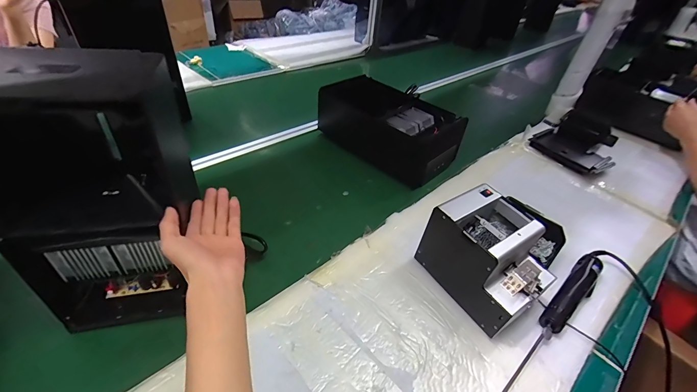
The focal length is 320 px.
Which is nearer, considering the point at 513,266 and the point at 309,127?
the point at 513,266

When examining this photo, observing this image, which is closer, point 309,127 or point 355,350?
point 355,350

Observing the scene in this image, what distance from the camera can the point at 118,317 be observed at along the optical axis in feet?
1.569

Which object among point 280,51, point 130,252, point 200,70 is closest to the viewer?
point 130,252

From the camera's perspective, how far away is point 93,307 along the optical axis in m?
0.474

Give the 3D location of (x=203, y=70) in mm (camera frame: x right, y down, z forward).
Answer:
(-564, -487, 1239)

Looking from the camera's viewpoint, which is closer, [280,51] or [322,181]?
[322,181]

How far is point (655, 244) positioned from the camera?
2.443ft

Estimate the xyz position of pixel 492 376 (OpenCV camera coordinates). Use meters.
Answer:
(0.208, 0.262, 0.463)

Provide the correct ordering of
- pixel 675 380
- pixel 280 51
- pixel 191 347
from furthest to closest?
pixel 280 51
pixel 675 380
pixel 191 347

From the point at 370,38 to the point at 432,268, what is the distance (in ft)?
4.340

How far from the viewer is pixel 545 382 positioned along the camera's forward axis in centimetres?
46.3

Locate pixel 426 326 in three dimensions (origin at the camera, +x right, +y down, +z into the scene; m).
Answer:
(0.125, 0.209, 0.509)

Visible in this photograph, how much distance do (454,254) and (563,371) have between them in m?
0.232

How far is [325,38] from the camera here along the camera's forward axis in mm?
1638

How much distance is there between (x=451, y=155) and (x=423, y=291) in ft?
1.324

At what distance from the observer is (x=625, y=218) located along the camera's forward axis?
2.521ft

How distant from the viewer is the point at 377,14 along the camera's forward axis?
58.76 inches

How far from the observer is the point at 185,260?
32.7cm

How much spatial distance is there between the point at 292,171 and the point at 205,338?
509 mm

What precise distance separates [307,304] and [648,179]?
97.8cm

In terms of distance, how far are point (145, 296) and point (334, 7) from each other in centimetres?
224.8

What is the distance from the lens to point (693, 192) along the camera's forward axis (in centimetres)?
84.7
